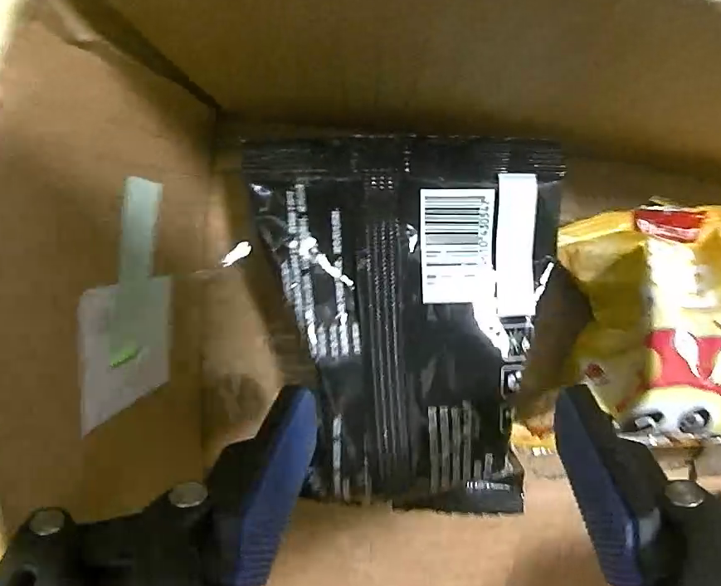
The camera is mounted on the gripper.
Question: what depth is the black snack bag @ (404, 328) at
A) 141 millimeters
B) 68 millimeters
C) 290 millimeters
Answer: A

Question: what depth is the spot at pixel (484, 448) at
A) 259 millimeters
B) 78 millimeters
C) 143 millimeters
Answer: C

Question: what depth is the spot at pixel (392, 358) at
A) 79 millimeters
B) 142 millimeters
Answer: B

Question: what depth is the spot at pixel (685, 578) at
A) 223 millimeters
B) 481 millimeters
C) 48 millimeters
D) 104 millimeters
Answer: C

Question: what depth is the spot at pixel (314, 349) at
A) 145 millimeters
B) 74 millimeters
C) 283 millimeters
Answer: A

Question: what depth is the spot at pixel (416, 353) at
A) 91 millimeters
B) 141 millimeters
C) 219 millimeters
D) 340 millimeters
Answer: B

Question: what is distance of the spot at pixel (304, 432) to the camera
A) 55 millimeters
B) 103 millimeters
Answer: B

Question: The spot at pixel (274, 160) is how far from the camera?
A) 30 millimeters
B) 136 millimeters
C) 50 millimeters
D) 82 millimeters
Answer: B

